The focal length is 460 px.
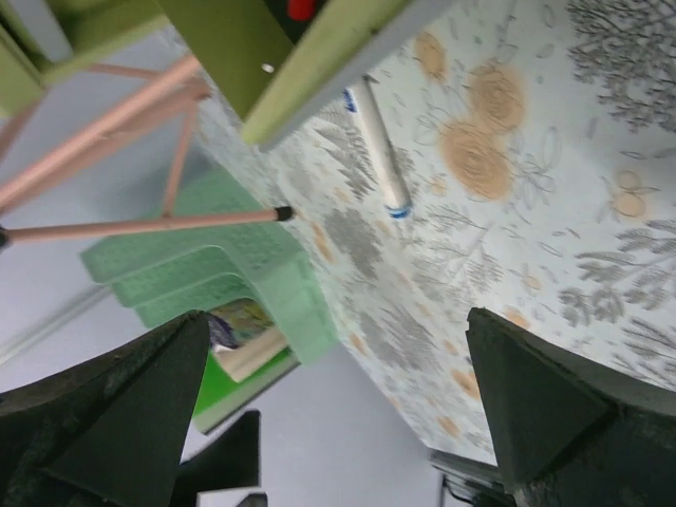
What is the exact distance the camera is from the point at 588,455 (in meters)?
0.075

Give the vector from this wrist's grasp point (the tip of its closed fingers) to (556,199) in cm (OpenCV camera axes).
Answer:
(9.6, -4.4, 5.1)

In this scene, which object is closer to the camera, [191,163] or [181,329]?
[181,329]

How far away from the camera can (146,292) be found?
0.776 meters

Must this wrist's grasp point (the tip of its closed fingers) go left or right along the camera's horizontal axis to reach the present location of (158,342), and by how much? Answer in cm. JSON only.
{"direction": "left", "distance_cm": 4.3}

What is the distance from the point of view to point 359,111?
0.271 metres

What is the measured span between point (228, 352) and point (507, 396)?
713 millimetres

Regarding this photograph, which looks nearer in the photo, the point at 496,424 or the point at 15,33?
the point at 496,424

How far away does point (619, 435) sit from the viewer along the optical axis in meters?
0.067

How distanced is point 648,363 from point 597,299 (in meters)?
0.039

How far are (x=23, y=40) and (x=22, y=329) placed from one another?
941mm

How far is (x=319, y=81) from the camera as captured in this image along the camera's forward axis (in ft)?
0.505

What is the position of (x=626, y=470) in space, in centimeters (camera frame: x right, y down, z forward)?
(4.2, 3.2, 6.6)

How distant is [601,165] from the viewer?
0.170 meters

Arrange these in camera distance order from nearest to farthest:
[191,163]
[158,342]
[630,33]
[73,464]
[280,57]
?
[73,464] < [158,342] < [630,33] < [280,57] < [191,163]

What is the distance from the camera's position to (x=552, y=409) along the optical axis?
0.088 m

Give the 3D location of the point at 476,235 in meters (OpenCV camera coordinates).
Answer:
(0.082, -0.011, 0.271)

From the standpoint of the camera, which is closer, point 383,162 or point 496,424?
point 496,424

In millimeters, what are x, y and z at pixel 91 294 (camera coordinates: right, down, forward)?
(-542, 89, 1000)

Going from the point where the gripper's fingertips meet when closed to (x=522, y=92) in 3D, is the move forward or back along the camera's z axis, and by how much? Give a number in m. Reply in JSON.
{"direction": "forward", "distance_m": 0.031}

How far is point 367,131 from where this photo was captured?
27.7 centimetres

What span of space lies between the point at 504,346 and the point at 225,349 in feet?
2.338

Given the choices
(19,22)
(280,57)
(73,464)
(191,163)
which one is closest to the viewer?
(73,464)

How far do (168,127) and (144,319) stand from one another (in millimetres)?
349

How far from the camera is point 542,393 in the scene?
93 millimetres

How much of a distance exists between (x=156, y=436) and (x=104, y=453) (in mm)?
24

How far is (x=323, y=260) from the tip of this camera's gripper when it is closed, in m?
0.470
